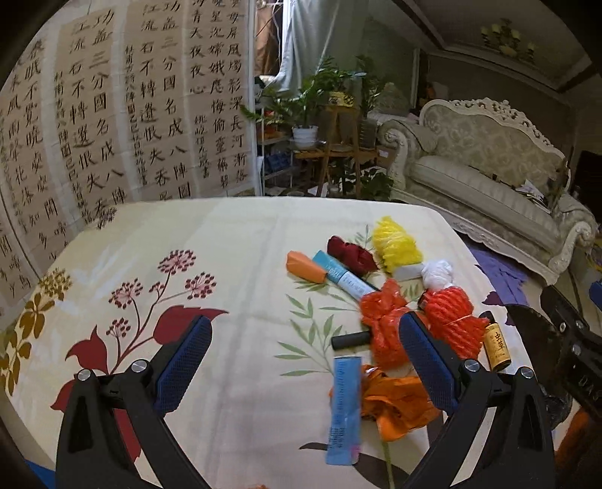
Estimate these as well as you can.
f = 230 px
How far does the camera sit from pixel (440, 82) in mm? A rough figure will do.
3406
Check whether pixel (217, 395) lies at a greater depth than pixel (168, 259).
Nope
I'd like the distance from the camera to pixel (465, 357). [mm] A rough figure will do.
138
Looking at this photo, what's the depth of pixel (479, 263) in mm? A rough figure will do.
1201
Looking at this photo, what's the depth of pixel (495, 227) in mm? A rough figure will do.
1173
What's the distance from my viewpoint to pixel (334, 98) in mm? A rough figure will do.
1126
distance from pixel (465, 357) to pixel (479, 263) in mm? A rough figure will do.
1482
